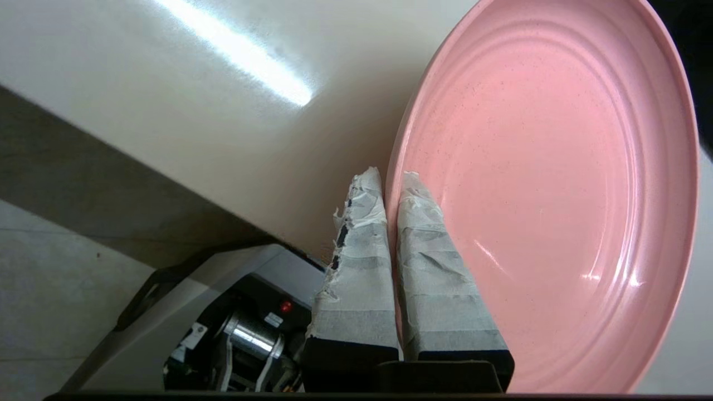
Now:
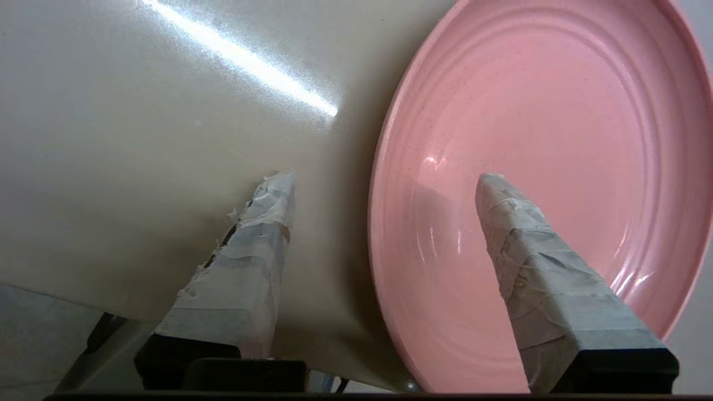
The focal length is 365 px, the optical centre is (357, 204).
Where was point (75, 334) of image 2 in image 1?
[98, 315]
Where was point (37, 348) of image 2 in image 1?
[62, 326]
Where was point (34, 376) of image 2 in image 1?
[55, 352]
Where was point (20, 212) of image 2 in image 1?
[262, 185]
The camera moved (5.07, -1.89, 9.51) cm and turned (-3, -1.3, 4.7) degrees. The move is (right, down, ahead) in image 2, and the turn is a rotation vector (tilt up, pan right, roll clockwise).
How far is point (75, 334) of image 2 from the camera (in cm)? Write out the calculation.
Same point in image 1: (98, 315)
Lens distortion: small
Corrected for the turn = (98, 315) rotated by (3, 1.3, -4.7) degrees = (123, 313)
Parallax in x = 123 - 75 = 48 px
Pixels from centre = 123 - 357 = -234 px
Depth = (focal length * move right - pixels from centre * move ahead) / parallax = (365 * 5.07 - (-234) * 9.51) / 48 = (1850.55 - (-2225.34)) / 48 = 4075.89 / 48 = 84.9 cm
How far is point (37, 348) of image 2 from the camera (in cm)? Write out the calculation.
Same point in image 1: (62, 326)
Lens distortion: small
Corrected for the turn = (62, 326) rotated by (3, 1.3, -4.7) degrees = (90, 326)
Parallax in x = 90 - 37 = 53 px
Pixels from centre = 90 - 357 = -267 px
Depth = (focal length * move right - pixels from centre * move ahead) / parallax = (365 * 5.07 - (-267) * 9.51) / 53 = (1850.55 - (-2539.17)) / 53 = 4389.72 / 53 = 82.8 cm
